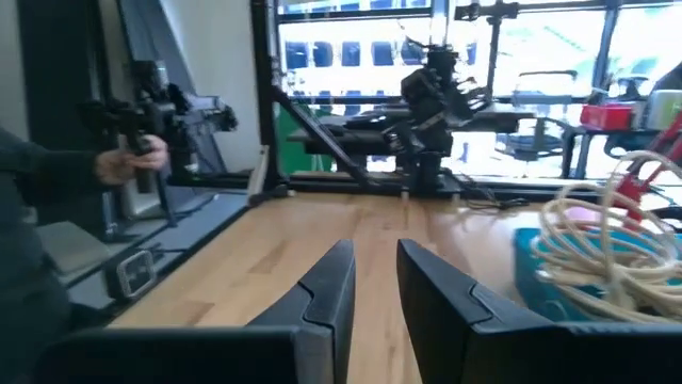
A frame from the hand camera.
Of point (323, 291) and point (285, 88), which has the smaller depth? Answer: Point (323, 291)
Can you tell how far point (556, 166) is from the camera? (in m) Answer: 2.83 metres
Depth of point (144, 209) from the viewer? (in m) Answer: 3.06 metres
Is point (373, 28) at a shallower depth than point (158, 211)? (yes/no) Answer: No
